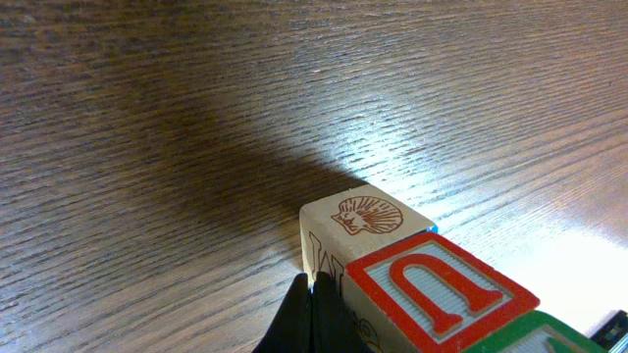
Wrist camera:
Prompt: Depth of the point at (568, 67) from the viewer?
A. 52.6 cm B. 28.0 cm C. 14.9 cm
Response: C

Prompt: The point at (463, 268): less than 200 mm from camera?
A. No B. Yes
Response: B

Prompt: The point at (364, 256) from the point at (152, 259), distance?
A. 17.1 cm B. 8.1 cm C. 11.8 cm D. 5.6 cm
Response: D

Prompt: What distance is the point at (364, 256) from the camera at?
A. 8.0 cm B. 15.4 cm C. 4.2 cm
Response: A

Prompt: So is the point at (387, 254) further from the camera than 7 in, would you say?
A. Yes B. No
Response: B

